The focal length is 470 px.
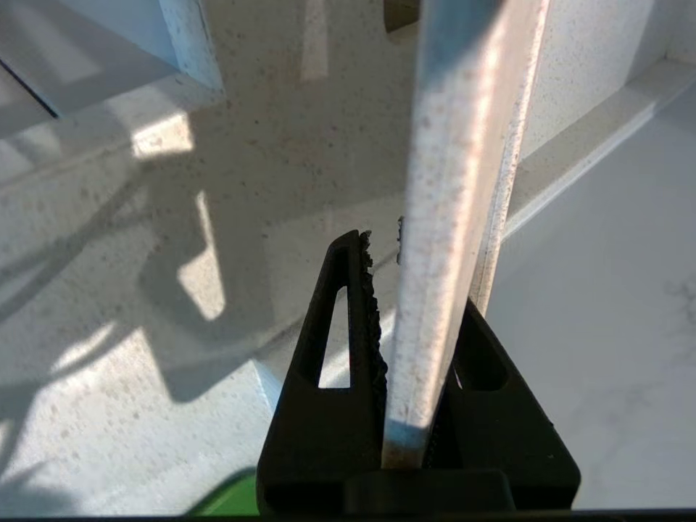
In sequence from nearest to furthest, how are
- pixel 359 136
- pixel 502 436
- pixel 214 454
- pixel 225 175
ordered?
1. pixel 502 436
2. pixel 225 175
3. pixel 359 136
4. pixel 214 454

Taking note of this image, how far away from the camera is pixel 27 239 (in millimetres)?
175

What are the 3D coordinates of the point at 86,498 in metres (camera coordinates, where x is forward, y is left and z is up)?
(0.270, 0.157, -0.142)

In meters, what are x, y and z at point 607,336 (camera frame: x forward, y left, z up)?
(0.344, -0.191, -0.056)

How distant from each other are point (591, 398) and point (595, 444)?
0.104 feet

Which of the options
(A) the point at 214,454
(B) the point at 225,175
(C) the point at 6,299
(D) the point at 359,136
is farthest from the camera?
(A) the point at 214,454

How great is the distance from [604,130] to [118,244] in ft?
1.562

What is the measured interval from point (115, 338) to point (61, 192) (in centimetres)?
8.3

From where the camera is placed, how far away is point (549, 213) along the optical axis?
431 millimetres

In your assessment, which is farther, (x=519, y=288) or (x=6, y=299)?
(x=519, y=288)

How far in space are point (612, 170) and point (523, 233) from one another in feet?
0.421

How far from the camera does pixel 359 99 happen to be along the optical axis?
25.6 cm

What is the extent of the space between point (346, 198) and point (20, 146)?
169mm

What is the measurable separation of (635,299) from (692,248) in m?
0.077

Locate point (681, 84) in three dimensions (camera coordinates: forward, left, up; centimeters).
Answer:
(54.0, -38.6, 20.5)

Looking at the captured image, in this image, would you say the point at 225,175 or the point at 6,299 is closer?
the point at 6,299

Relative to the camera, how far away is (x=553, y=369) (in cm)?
33.5

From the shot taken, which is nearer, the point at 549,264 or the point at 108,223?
the point at 108,223

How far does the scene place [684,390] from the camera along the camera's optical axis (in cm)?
30.8

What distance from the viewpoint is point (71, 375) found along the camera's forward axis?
0.219 meters

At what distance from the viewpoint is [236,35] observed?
0.622 feet

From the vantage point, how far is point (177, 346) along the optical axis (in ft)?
0.841

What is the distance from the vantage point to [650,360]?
325 mm
